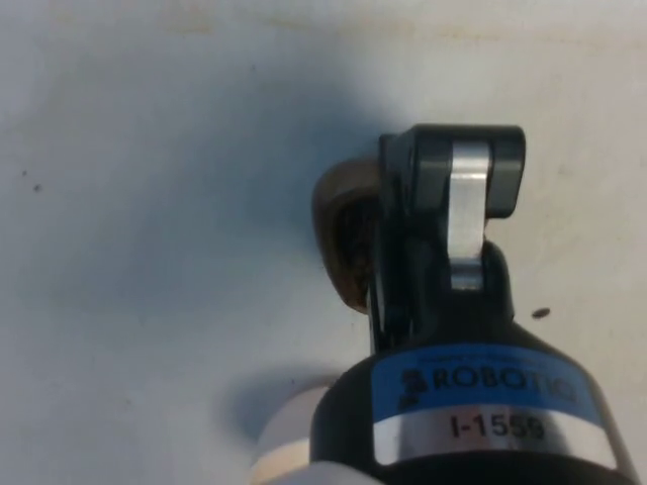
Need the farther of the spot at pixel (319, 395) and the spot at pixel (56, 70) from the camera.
spot at pixel (319, 395)
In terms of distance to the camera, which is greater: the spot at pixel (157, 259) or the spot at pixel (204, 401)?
spot at pixel (204, 401)
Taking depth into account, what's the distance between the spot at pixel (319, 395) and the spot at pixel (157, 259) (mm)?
134
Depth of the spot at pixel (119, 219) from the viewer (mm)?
313
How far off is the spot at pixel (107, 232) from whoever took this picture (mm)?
319
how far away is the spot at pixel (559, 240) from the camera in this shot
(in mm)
327
